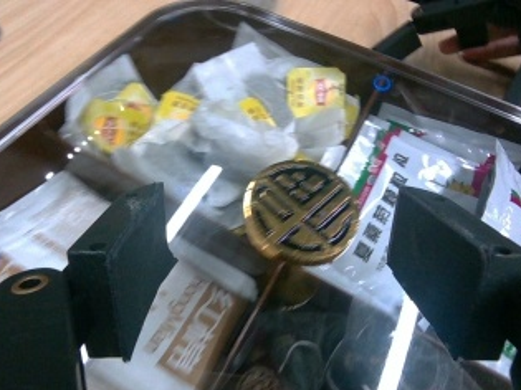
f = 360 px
Q: Is the yellow tag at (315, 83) down or up from the round gold medallion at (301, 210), going by the image?
A: Up.
Q: Is the yellow tag narrow enough to fit in a gripper that opens to 6 cm?
A: Yes.
Q: Would the round gold medallion be narrow enough to fit between fingers spread 1.9 cm apart?
A: No.
